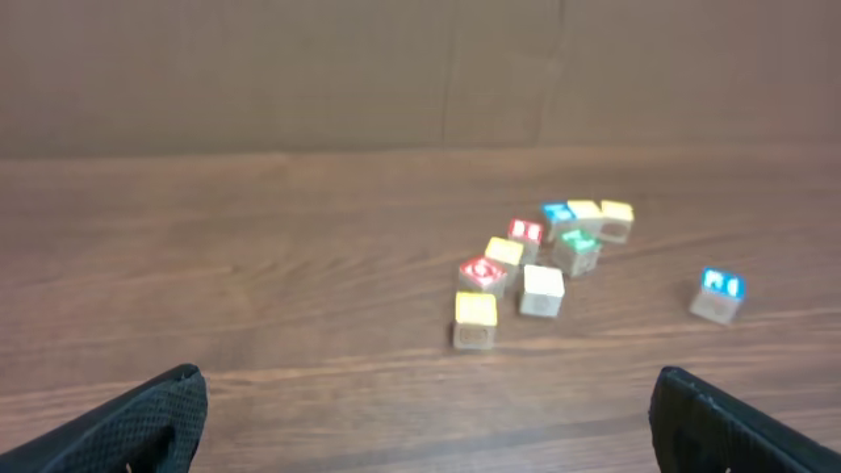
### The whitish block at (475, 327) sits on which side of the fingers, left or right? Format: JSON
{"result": "right"}

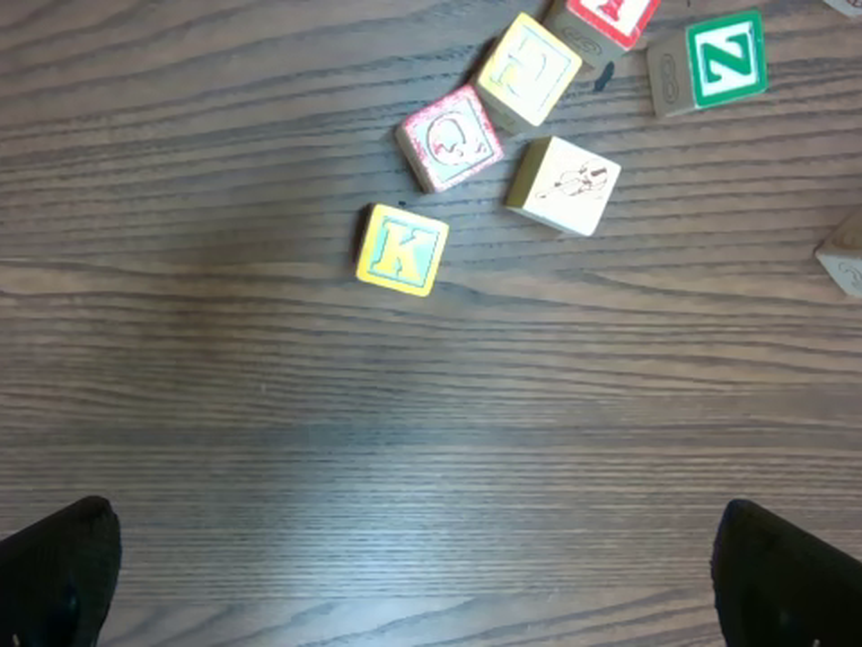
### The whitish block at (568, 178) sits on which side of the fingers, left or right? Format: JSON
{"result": "right"}

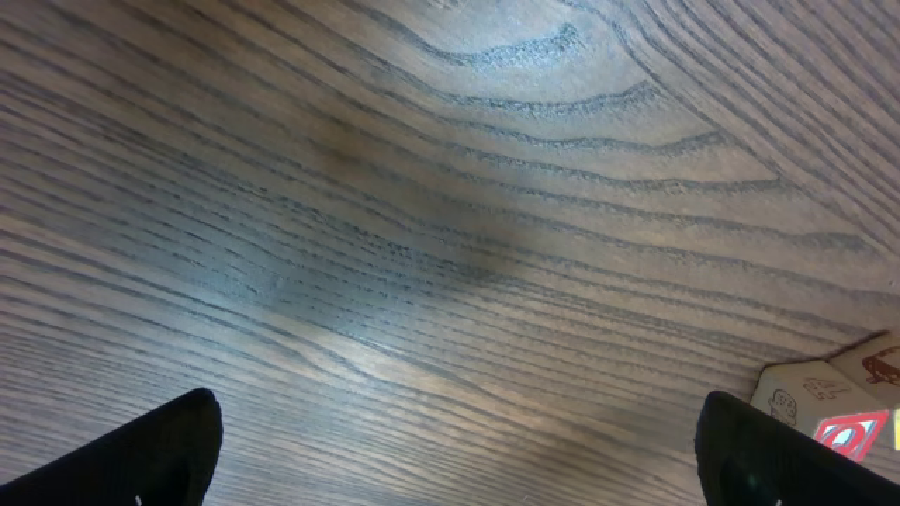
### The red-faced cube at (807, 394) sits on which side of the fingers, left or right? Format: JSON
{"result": "right"}

